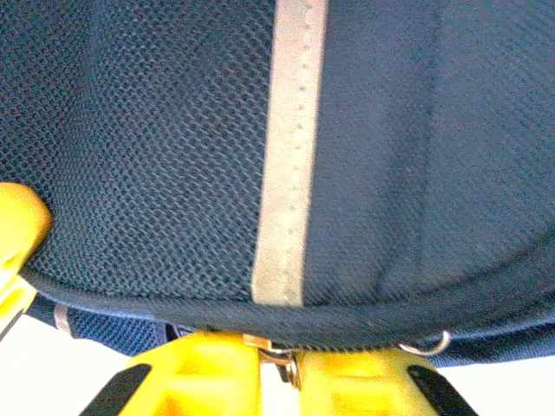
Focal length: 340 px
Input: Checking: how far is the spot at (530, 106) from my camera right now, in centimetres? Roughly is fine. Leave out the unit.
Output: 7
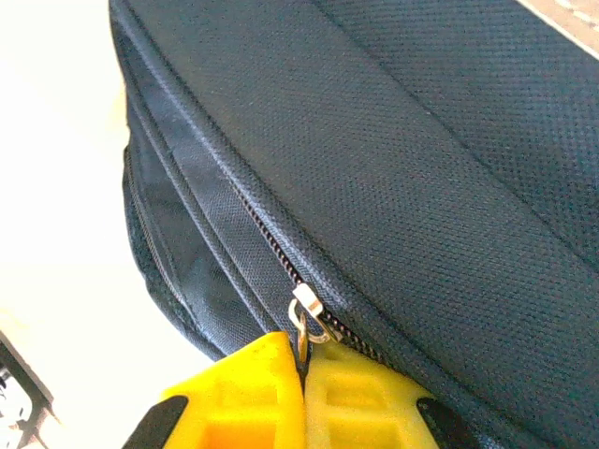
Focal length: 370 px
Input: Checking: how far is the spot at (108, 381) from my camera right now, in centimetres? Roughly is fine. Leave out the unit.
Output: 27
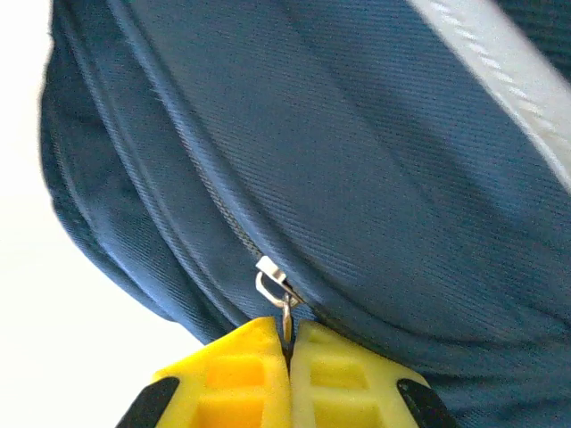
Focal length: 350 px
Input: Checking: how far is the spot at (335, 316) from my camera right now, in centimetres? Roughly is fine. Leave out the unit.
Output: 8
